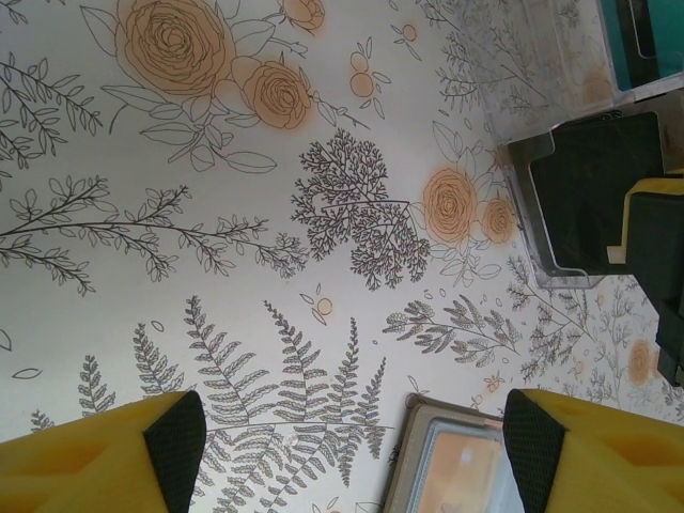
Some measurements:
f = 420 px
- the spot at pixel <340, 113> camera distance (inches): 7.3
- camera depth of the spot at pixel <33, 290> (inches): 5.0
- depth to the spot at pixel <67, 432> (inches): 2.8
- range to the spot at pixel <533, 492> (inches): 3.2
- range to the spot at pixel <568, 496> (inches): 2.7
- more distant: the spot at pixel <286, 438> or the spot at pixel <523, 171>: spot at pixel <523, 171>
